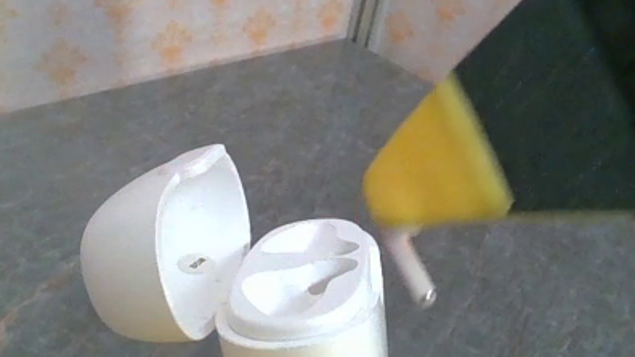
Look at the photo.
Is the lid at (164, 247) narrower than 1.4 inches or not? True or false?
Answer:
true
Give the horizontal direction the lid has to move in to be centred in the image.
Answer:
right
